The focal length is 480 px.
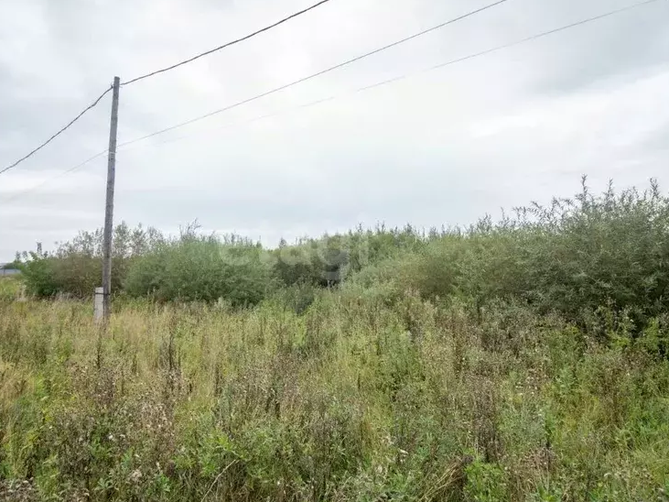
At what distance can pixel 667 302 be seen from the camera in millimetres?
8092

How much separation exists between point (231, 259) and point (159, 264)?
290 centimetres

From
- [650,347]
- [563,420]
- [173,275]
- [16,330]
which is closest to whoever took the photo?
[563,420]

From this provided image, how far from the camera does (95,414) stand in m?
4.09

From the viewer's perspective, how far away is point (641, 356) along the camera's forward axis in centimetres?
622

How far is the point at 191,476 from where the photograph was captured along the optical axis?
138 inches

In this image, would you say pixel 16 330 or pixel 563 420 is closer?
pixel 563 420

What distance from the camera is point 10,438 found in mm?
4088

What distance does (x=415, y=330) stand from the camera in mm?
8166

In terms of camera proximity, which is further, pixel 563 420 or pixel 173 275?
pixel 173 275

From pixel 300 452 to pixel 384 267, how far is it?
450 inches

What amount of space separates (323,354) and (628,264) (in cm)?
526

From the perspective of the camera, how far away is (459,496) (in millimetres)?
3618

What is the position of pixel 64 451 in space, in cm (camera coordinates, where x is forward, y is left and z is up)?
(353, 209, -155)

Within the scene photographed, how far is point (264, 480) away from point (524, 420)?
2355mm

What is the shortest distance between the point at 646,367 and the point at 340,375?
386cm

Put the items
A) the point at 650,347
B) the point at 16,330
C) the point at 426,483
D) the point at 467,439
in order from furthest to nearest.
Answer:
the point at 16,330 > the point at 650,347 > the point at 467,439 > the point at 426,483

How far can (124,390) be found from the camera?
16.7ft

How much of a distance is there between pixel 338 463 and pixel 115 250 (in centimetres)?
1841

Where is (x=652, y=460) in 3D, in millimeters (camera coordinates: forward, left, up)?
(4317, -2686, -1783)

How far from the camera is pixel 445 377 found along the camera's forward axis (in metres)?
5.66

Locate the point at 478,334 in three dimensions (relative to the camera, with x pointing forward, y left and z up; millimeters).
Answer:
(7285, -2110, -1246)

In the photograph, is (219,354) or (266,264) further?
(266,264)
